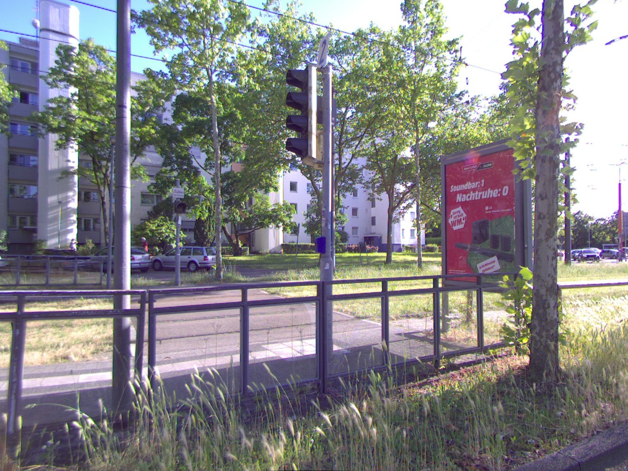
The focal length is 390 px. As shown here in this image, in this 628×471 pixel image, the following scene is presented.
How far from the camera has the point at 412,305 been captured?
853cm

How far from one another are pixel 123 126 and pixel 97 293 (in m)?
9.07

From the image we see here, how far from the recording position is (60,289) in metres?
10.7

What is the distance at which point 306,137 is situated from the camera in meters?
4.55

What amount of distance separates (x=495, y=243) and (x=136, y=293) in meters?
9.28

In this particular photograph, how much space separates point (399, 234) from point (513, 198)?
194 feet

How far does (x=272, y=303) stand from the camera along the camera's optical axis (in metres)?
8.90

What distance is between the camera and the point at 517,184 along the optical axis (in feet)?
16.2

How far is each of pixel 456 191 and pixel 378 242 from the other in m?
51.7

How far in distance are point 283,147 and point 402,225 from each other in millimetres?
60732

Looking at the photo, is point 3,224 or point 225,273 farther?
point 3,224

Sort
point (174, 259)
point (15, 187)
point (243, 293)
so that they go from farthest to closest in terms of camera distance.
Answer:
point (15, 187) > point (174, 259) > point (243, 293)

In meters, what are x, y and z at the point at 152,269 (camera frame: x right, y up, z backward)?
(-9.01, -1.83, -21.57)

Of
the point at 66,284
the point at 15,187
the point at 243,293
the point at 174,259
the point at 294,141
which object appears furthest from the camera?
the point at 15,187

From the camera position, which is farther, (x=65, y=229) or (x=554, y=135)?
(x=65, y=229)

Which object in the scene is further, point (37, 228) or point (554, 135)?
point (37, 228)

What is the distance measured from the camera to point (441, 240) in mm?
5952

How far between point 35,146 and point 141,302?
104 feet

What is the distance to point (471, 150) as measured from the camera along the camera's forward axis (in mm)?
5519

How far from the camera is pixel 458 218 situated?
18.9 feet

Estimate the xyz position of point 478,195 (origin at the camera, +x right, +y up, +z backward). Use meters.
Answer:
(2.34, 0.54, -5.48)

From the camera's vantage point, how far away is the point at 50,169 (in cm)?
3276

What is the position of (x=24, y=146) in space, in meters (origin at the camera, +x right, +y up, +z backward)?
(-26.60, 7.85, -35.63)
